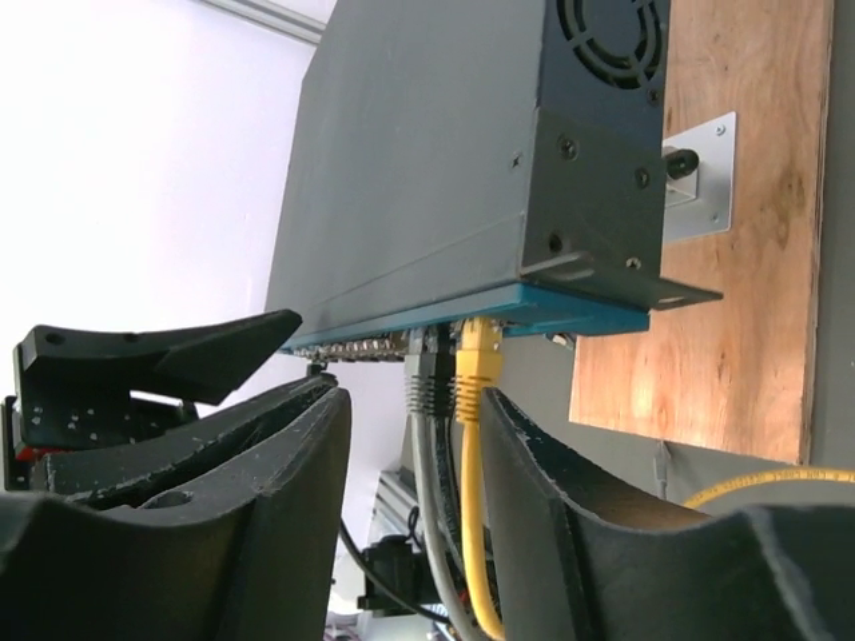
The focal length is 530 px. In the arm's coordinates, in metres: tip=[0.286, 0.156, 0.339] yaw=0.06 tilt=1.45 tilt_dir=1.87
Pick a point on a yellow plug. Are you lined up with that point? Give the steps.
Yellow plug: at (478, 357)
Spot straight below the gripper: (463, 403)
Offset right in the picture ≈ 0.010 m
Offset up in the picture ≈ 0.011 m
Picture right, in the arm's axes = (cos(yaw), sin(yaw)) = (cos(0.06), sin(0.06)) = (0.998, 0.060)
Picture up, in the arm's axes = (-sin(yaw), cos(yaw)) = (-0.060, 0.998)
Move = offset right * picture right + offset up * picture up = 0.010 * (0.998, 0.060) + 0.011 * (-0.060, 0.998) = (0.009, 0.012) m
New position = tip + move = (0.286, 0.156) + (0.009, 0.012) = (0.295, 0.168) m
Distance to move = sqrt(0.009^2 + 0.012^2) = 0.015 m
Lined up (within 0.02 m)? 0.015 < 0.02, so yes
